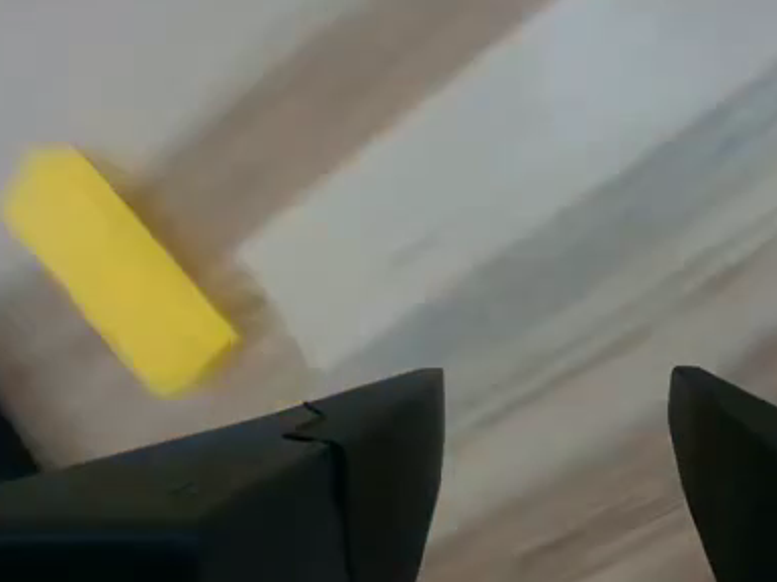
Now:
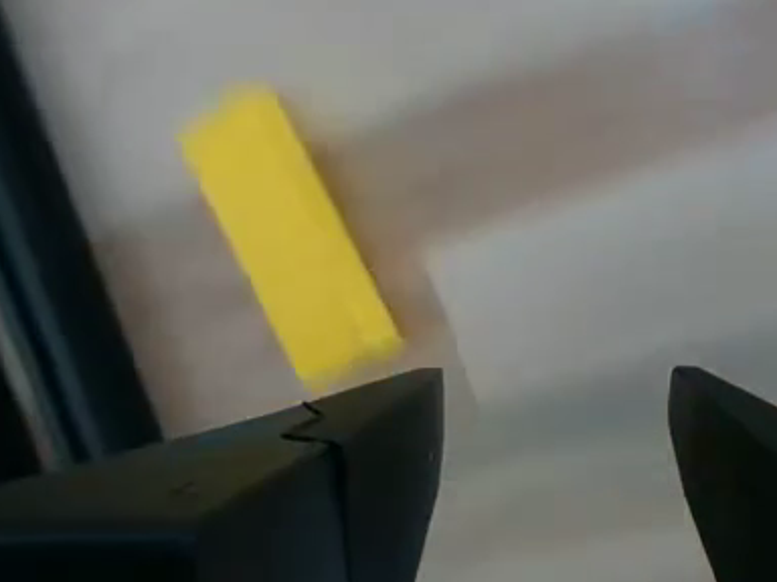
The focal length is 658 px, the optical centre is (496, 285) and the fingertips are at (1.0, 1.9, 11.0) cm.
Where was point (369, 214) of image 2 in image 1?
[182, 230]
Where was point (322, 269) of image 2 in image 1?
[152, 292]
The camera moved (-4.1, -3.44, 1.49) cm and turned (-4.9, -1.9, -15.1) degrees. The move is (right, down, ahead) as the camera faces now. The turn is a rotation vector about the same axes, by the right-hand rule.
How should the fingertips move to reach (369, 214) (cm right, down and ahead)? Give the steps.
Same point in image 1: (182, 230)
Lens distortion: small
Without the rotation = (182, 230) rotated by (4.9, 1.9, 15.1) degrees = (236, 97)
Shift in x = 236 - 369 = -133 px
Pixels from centre = 236 - 496 = -260 px
Depth = (focal length * move right - pixels from centre * move ahead) / shift = (658 * (-4.1) - (-260) * 1.49) / (-133) = (-2697.8 - (-387.4)) / (-133) = -2310.4 / (-133) = 17.4 cm
Right of the camera = (x - centre x) * depth / focal length = (369 - 496) * 17.4 / 658 = -3.4 cm
Down from the camera = (y - centre y) * depth / focal length = (214 - 285) * 17.4 / 658 = -1.9 cm
Offset = (right, down, depth) - fingertips = (-3.4, -1.9, 17.4) - (1.0, 1.9, 11.0) = (-4.4, -3.8, 6.4) cm
Between the fingers? no
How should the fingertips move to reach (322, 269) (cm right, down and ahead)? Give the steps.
Same point in image 1: (152, 292)
Lens distortion: small
Without the rotation = (152, 292) rotated by (4.9, 1.9, 15.1) degrees = (194, 150)
Shift in x = 194 - 322 = -128 px
Pixels from centre = 194 - 496 = -302 px
Depth = (focal length * move right - pixels from centre * move ahead) / shift = (658 * (-4.1) - (-302) * 1.49) / (-128) = (-2697.8 - (-449.98)) / (-128) = -2247.82 / (-128) = 17.6 cm
Right of the camera = (x - centre x) * depth / focal length = (322 - 496) * 17.6 / 658 = -4.7 cm
Down from the camera = (y - centre y) * depth / focal length = (269 - 285) * 17.6 / 658 = -0.4 cm
Offset = (right, down, depth) - fingertips = (-4.7, -0.4, 17.6) - (1.0, 1.9, 11.0) = (-5.7, -2.3, 6.6) cm
Between the fingers? no
